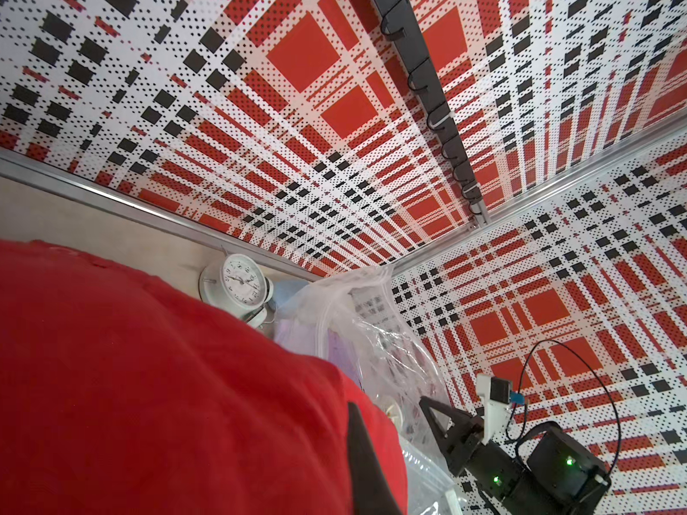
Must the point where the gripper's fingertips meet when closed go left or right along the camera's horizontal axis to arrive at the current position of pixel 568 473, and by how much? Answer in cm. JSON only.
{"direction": "right", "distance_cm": 28.7}

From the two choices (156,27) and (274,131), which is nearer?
(156,27)

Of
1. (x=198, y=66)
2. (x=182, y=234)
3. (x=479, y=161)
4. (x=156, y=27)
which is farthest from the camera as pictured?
(x=479, y=161)

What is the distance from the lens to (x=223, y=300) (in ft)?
1.55

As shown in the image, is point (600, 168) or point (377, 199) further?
point (600, 168)

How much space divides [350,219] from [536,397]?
0.60m

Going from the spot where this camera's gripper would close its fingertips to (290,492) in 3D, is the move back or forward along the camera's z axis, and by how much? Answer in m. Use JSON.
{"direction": "back", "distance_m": 0.032}

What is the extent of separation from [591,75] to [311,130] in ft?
1.60

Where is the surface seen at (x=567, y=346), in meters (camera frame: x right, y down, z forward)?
(0.525, 0.196, 0.726)

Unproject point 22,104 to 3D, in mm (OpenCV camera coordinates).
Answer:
(-388, -173, 320)

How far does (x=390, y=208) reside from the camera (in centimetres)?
72.2

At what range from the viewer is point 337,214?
2.277 feet

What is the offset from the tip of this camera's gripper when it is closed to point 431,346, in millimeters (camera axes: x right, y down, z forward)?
(265, 198, 790)

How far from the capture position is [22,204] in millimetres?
319

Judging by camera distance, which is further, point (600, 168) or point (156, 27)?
point (600, 168)

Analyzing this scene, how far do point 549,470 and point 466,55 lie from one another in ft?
1.77

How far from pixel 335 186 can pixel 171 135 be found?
309mm

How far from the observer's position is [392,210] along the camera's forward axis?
2.409 feet

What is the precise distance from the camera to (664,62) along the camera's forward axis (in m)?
0.55

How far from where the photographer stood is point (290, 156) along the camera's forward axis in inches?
19.92

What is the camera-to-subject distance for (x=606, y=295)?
0.71m

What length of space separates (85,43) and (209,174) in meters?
0.22

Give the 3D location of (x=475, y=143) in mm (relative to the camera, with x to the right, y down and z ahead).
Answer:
(259, -210, 591)

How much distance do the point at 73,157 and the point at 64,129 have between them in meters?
0.04

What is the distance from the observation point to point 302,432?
0.265 ft

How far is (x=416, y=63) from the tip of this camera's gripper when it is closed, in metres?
0.40

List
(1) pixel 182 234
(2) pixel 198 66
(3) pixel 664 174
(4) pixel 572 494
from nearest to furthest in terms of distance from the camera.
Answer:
(2) pixel 198 66 → (4) pixel 572 494 → (1) pixel 182 234 → (3) pixel 664 174
